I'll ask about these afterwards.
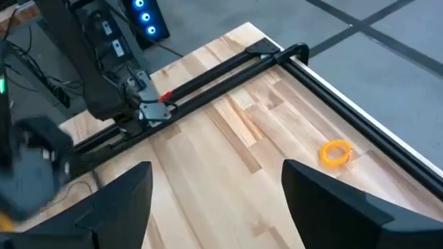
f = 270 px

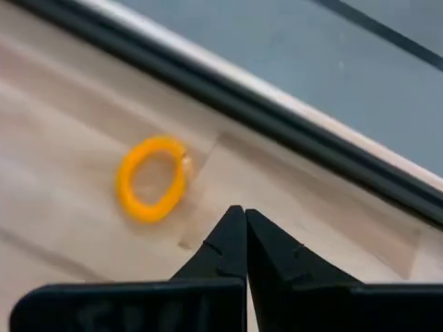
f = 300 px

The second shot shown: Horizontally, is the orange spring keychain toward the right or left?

Left

